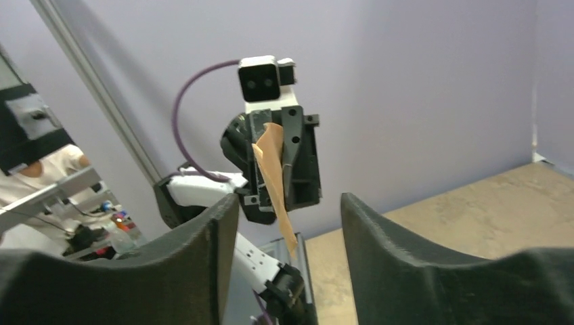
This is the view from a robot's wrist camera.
1. Give the along-axis distance from the fingertip plane to the tan paper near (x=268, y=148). Report lengths in m. Use a full sentence.
Ignoring sideways offset, the tan paper is ahead of the fingertips along the approach axis by 0.063 meters.
2. The tan paper, relative to the gripper: left side or right side? Use a full sentence.
Relative to the gripper, the tan paper is on the left.
